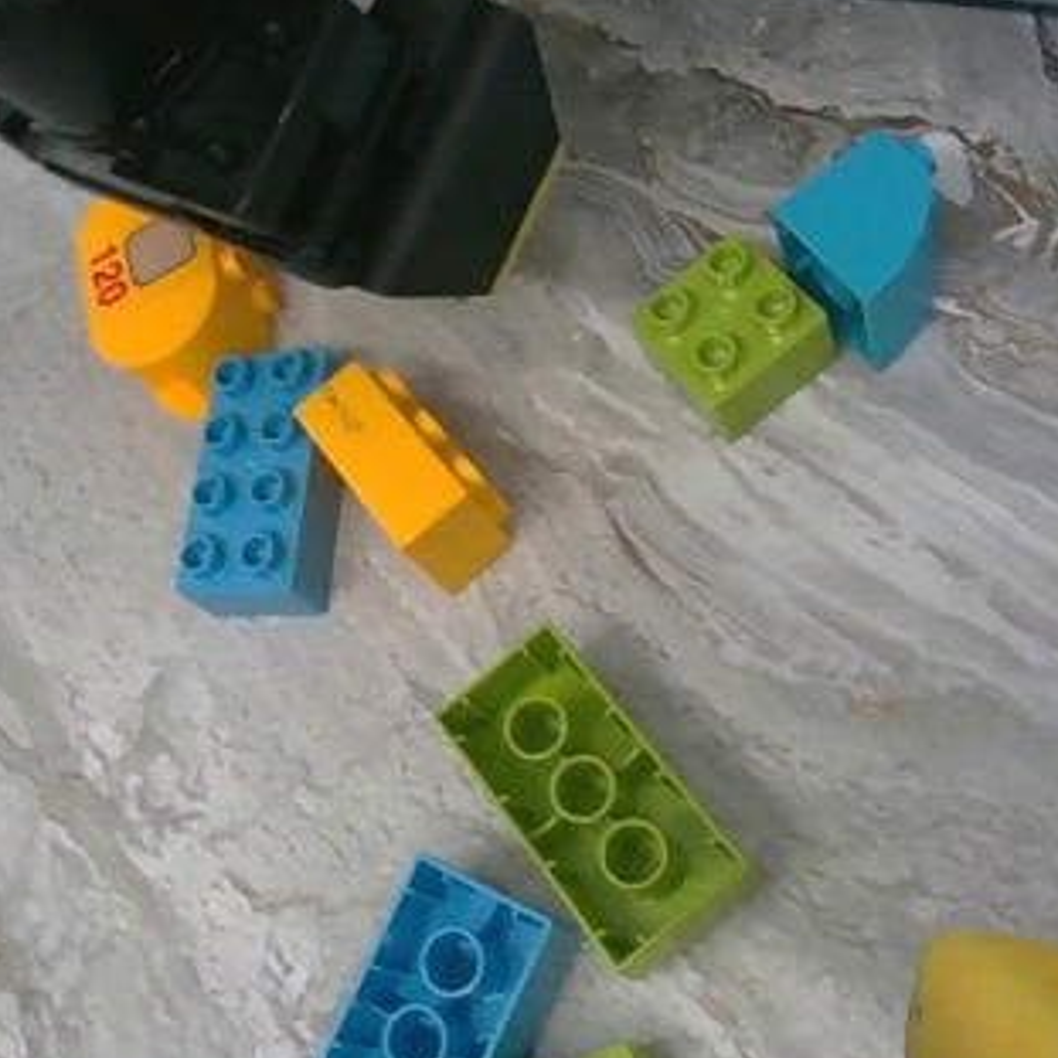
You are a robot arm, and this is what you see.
> Approaching the blue brick seen at 464,978 to sweep it over to the small green brick seen at 736,335: come at it from the left or right, in camera terms? Format: JSON
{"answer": "left"}
> In a horizontally flipped copy of this photo, which side would the blue brick seen at 464,978 be on compared with the small green brick seen at 736,335, left or right? Format: JSON
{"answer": "right"}
